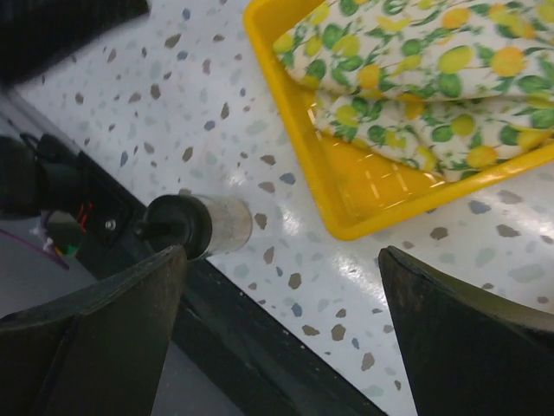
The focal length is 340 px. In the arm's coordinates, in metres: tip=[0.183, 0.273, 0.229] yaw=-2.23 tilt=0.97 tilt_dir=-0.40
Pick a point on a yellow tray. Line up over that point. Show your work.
Yellow tray: pixel (364, 192)
Where the gripper would land: (345, 241)
Offset right in the picture ≈ 0.010 m
Offset up in the picture ≈ 0.049 m
Picture right, in the arm's axes = (cos(yaw), sin(yaw)) = (cos(-2.23), sin(-2.23)) = (-0.612, -0.790)
Picture up, in the arm's axes = (-sin(yaw), cos(yaw)) = (0.790, -0.612)
Move = offset right · picture right + offset up · picture up = 0.010 · (-0.612, -0.790) + 0.049 · (0.790, -0.612) = (0.033, -0.038) m
Target = tip + move = (0.183, 0.273) + (0.033, -0.038) = (0.216, 0.235) m
Distance to move = √(0.033² + (-0.038)²) = 0.050 m
Lined up before the move (within 0.02 m)? 0.050 ≥ 0.02, so no
